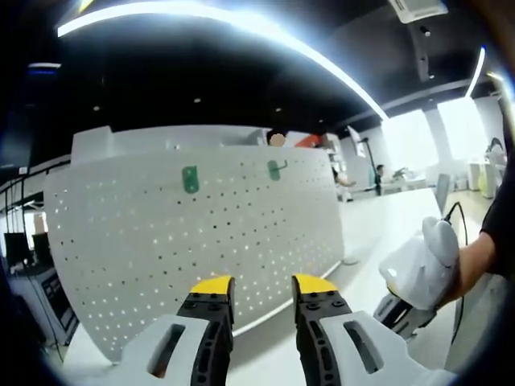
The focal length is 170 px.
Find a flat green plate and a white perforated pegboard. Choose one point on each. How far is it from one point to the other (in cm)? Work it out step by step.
Flat green plate: at (191, 179), depth ~ 26.5 cm
White perforated pegboard: at (193, 241), depth ~ 25.4 cm
Offset across the image ~ 10.1 cm
Depth offset = 26.5 - 25.4 = 1.1 cm
Distance = sqrt(offset across the image**2 + depth offset**2) = sqrt(10.1**2 + 1.1**2) = 10.2 cm
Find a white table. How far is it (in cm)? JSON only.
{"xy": [378, 218], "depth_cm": 82.7}
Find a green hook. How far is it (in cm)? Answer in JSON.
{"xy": [276, 170], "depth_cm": 37.3}
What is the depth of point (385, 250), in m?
0.446
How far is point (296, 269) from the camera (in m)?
0.373
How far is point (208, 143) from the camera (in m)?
2.788
